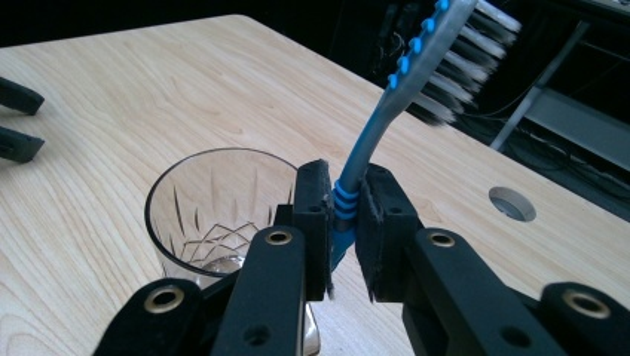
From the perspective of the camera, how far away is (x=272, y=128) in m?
0.363

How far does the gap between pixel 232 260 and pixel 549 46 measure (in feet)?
6.240

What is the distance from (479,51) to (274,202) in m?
0.142

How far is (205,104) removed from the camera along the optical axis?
0.374 meters

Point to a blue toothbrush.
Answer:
(387, 95)

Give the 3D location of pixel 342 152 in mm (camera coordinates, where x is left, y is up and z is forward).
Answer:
(-32, 29, 354)

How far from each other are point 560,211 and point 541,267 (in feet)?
0.330

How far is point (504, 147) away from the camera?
1.578m

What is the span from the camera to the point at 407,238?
3.07 inches

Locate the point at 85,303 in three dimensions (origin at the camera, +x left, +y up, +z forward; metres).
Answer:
(0.141, -0.077, 0.198)

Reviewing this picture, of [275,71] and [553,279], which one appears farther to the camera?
[275,71]

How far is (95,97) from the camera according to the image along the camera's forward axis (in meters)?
0.349

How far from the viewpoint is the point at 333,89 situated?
0.453m

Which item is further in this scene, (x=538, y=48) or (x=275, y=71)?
(x=538, y=48)

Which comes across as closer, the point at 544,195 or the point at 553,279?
the point at 553,279

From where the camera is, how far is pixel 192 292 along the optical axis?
60 mm

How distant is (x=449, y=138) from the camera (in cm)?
41.4

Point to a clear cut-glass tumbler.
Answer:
(211, 202)

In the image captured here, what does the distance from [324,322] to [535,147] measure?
2.034 metres
